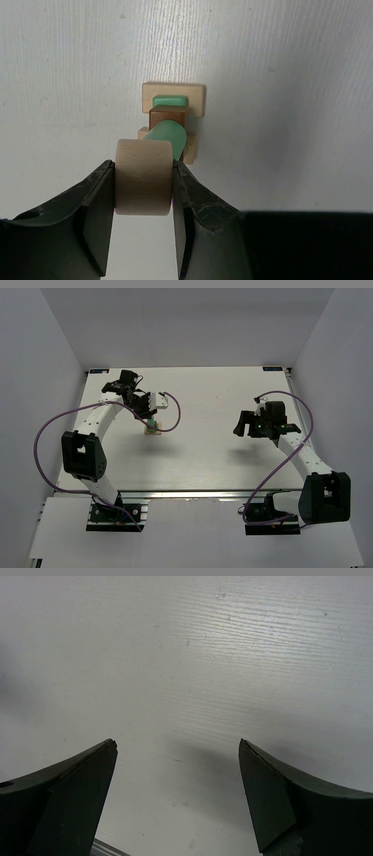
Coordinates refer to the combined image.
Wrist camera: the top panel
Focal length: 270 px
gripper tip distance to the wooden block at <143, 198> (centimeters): 2.0
